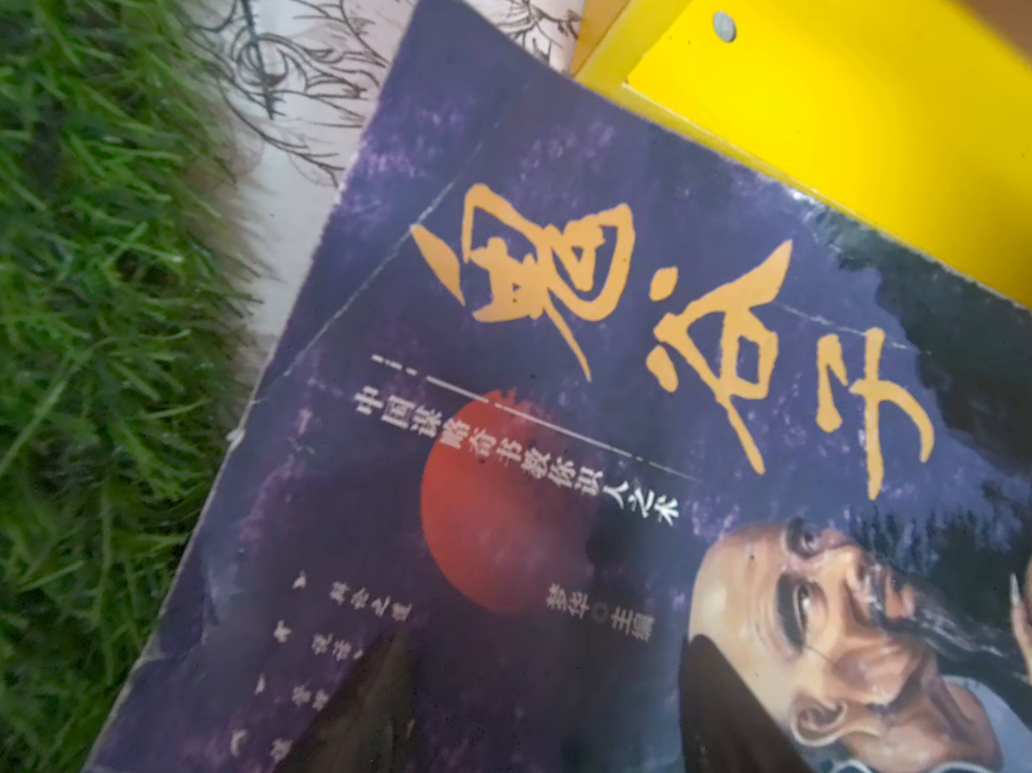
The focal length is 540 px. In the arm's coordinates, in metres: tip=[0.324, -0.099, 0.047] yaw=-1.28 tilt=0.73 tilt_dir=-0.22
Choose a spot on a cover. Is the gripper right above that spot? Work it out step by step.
Cover: pixel (639, 469)
Spot straight below the gripper: (539, 669)
Gap right in the picture ≈ 0.019 m
Gap up in the picture ≈ 0.032 m
Picture right, in the arm's axes = (cos(yaw), sin(yaw)) = (cos(-1.28), sin(-1.28)) = (0.287, -0.958)
Picture up, in the arm's axes = (-sin(yaw), cos(yaw)) = (0.958, 0.287)
Move = gap right × picture right + gap up × picture up = 0.019 × (0.287, -0.958) + 0.032 × (0.958, 0.287) = (0.036, -0.009) m
New position = tip + move = (0.324, -0.099) + (0.036, -0.009) = (0.360, -0.108) m
Length of the move = √(0.036² + (-0.009)²) = 0.037 m
Lined up (within 0.02 m)? 0.037 ≥ 0.02, so no
